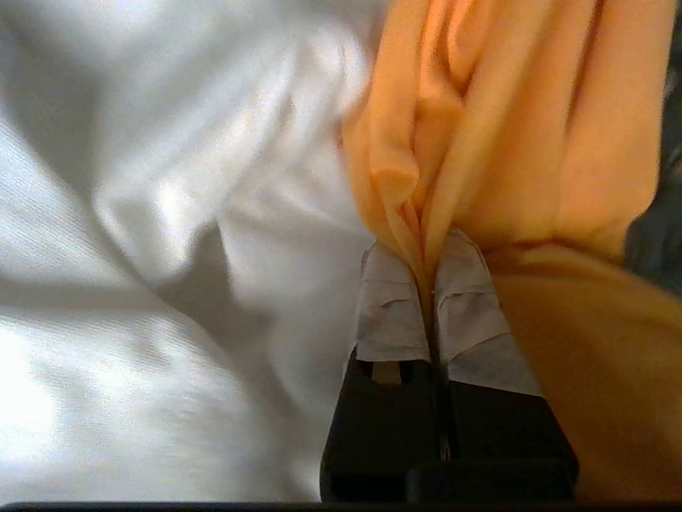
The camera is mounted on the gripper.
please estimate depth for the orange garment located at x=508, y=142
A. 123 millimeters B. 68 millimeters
A
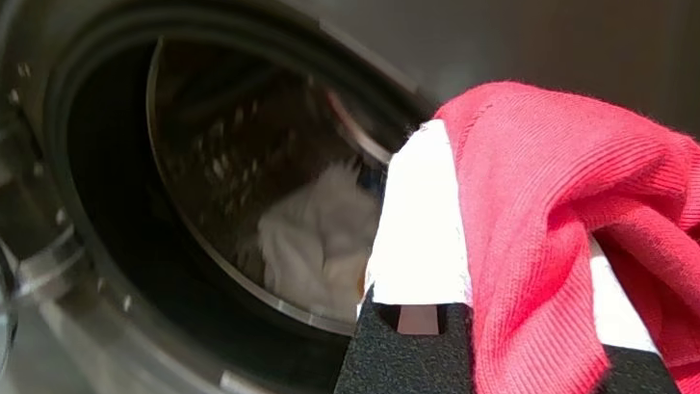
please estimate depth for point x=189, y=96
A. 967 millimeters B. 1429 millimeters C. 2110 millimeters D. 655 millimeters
D
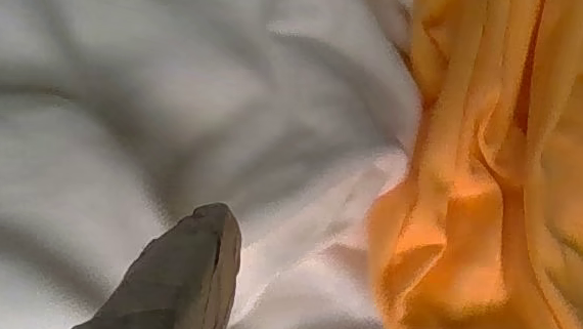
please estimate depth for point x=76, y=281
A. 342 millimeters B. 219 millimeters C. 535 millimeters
B
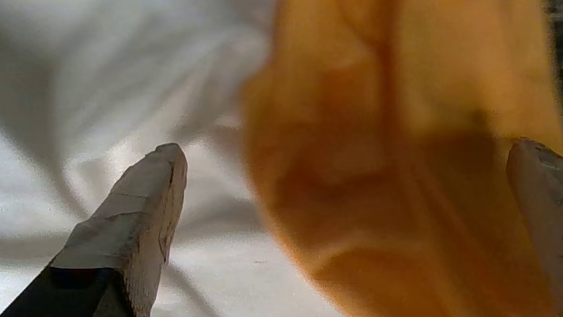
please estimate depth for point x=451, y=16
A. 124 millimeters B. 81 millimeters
A
